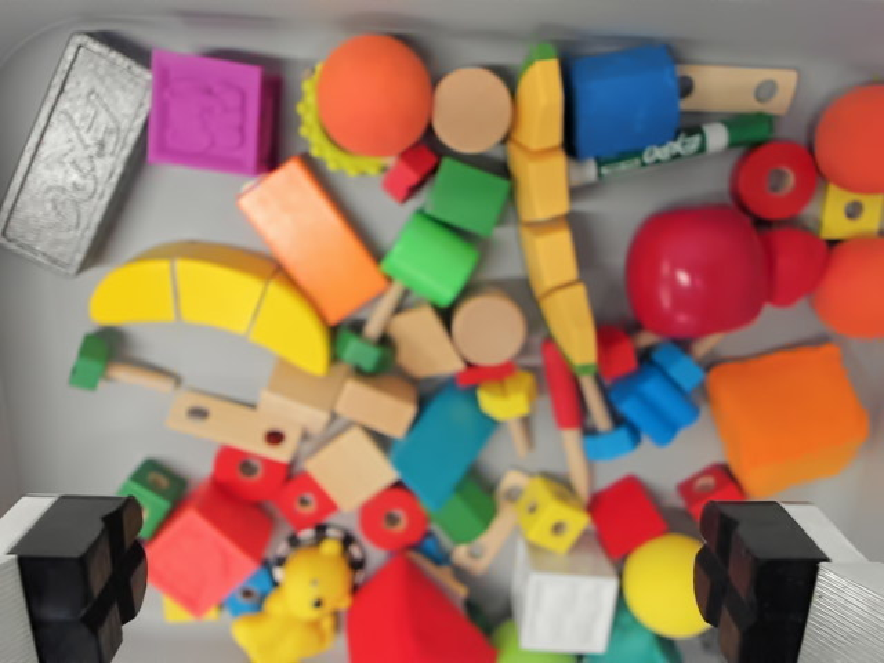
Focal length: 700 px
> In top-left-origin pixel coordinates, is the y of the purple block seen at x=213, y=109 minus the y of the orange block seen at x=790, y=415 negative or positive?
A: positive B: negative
B
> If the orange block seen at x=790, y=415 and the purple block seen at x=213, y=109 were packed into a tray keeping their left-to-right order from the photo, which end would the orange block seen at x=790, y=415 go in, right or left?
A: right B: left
A
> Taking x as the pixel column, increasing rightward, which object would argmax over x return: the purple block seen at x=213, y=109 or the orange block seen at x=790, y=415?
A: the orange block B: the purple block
A
